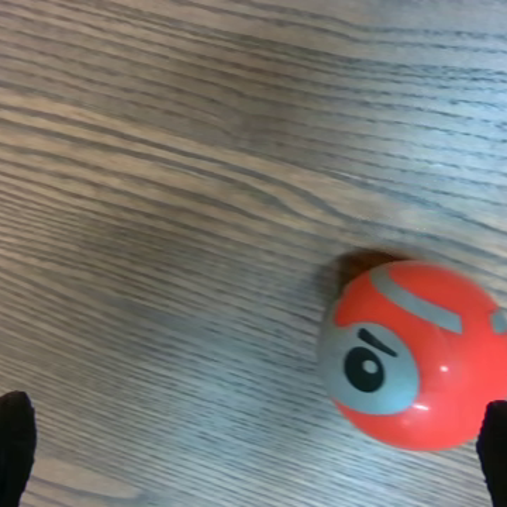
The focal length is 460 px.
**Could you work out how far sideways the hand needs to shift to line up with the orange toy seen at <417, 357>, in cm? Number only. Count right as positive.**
4

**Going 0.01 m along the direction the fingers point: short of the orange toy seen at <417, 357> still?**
yes

